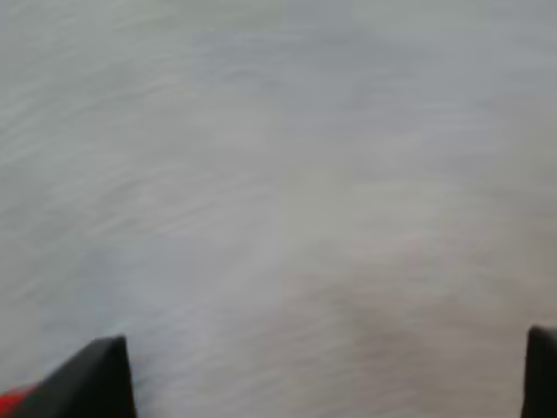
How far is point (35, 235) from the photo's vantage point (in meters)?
0.29

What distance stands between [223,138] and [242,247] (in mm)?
49

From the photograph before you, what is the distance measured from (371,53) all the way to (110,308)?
15.7 centimetres

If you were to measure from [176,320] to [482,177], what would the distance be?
0.14 meters

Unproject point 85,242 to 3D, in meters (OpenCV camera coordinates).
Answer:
(-0.082, 0.015, 0.283)

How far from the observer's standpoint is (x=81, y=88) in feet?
0.98

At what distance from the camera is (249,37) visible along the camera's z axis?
29.8cm

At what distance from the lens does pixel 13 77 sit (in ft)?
1.00

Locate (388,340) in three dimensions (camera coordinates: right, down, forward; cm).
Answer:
(4.4, 5.3, 26.3)

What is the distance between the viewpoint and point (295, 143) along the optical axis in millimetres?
284

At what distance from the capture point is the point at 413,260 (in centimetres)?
26.7

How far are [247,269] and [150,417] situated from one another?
0.07m

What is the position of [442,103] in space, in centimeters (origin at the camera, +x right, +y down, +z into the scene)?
(7.0, -4.5, 28.1)

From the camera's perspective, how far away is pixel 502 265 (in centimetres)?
26.3

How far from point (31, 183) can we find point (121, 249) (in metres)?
0.05

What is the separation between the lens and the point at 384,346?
0.862 feet

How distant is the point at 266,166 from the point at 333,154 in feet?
0.10

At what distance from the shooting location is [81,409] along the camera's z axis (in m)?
0.09
